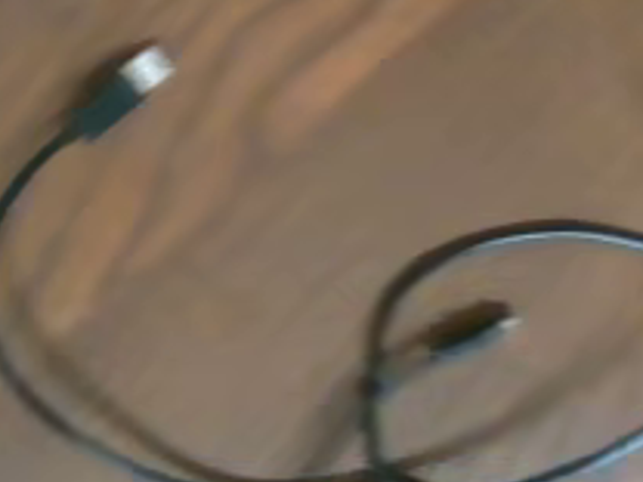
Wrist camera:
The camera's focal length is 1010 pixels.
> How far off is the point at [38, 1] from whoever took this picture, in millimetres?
It's about 371 millimetres away.
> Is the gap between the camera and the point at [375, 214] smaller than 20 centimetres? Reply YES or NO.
NO.
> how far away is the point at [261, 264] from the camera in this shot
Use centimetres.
The camera is 36.1 centimetres from the point at [261, 264].
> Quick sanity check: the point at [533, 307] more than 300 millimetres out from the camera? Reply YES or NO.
YES.
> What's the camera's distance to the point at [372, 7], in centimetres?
The camera is 36.6 centimetres from the point at [372, 7].
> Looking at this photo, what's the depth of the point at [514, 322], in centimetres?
Depth: 35.6 centimetres.
